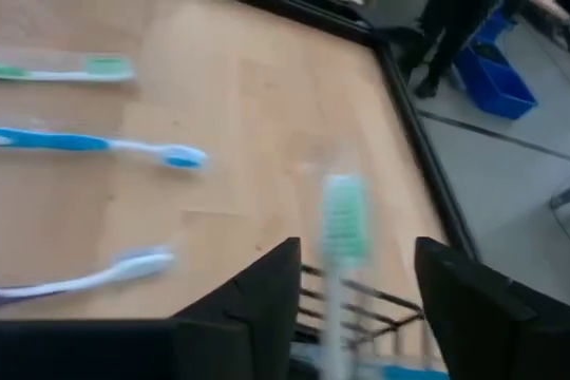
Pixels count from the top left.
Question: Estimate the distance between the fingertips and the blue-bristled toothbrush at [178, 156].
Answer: 7.3 inches.

